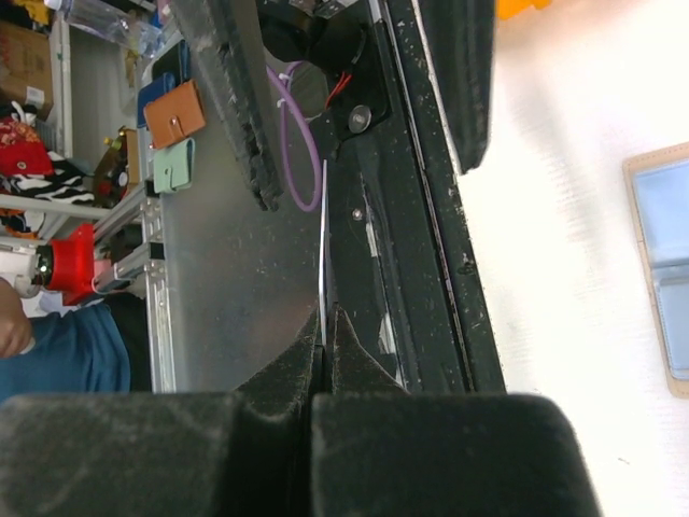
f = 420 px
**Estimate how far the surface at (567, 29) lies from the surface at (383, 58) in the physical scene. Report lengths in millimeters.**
175

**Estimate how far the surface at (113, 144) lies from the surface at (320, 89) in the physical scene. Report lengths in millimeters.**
1847

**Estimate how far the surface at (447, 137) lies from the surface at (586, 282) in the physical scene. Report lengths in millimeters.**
170

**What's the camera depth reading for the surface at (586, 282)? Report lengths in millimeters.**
301

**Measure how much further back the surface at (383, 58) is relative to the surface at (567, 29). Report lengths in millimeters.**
112

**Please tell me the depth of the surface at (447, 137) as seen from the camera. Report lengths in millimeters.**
380

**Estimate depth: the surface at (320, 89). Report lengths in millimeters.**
493

